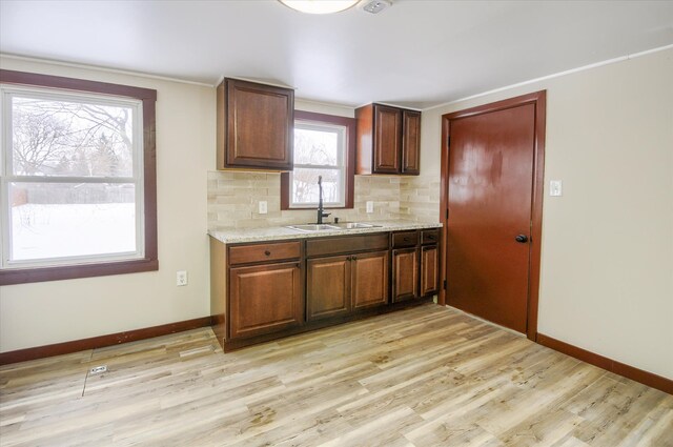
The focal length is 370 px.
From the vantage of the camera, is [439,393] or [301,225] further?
[301,225]

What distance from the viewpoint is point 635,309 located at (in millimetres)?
2459

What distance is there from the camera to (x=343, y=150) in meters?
4.02

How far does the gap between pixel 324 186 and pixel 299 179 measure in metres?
0.31

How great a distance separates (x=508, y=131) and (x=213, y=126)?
2.59 meters

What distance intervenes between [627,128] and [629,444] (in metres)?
1.92

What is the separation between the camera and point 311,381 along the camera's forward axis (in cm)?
242

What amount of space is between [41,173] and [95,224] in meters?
0.50

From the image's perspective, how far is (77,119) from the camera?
275 centimetres

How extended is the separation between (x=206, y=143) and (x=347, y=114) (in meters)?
1.56

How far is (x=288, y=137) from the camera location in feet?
10.6

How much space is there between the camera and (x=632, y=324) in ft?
8.13

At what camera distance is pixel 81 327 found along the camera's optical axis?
2.81 metres

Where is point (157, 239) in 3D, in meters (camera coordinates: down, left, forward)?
(0.13, 1.49, 3.04)

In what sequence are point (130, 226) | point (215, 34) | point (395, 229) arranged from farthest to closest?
point (395, 229) > point (130, 226) > point (215, 34)

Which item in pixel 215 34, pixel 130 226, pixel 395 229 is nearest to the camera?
pixel 215 34

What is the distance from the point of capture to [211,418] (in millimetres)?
2025

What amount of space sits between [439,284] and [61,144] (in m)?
3.62

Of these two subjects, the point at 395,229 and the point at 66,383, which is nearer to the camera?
the point at 66,383

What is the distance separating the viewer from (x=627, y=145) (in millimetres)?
2471

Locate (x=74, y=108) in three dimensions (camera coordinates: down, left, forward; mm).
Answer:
(-859, 1965, 2740)

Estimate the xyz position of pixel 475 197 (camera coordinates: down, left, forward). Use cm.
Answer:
(-25, -135, 353)

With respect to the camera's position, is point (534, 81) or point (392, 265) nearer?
point (534, 81)
